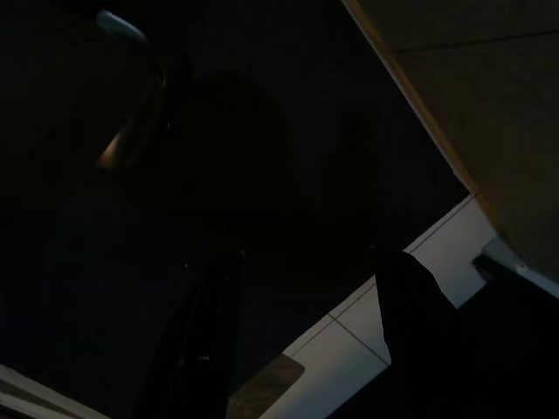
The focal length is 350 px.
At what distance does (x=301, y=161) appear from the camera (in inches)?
24.50

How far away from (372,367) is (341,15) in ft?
2.403

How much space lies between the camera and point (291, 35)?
0.544m

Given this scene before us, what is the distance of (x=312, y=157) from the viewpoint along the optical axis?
0.619m

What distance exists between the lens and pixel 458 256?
738mm

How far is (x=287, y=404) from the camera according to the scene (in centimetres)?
81.5

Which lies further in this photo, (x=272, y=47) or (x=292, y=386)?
(x=292, y=386)

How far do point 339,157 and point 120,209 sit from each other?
38.5 centimetres

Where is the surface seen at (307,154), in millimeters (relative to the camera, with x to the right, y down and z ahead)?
(49, -88, 616)

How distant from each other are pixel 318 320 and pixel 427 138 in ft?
1.381

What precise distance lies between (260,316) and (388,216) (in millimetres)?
320

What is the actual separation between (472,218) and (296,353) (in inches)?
18.15

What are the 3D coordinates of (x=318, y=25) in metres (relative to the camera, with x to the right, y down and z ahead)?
(0.060, -0.278, 0.545)

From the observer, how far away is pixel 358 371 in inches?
32.06

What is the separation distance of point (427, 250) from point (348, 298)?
18.9 cm

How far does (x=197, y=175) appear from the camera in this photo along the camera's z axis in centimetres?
59.1

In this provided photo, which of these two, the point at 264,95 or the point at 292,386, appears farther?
the point at 292,386

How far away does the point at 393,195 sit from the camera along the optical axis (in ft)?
2.180

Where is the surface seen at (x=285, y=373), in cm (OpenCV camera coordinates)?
(1.2, 37.1, 77.8)

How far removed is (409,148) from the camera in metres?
0.634
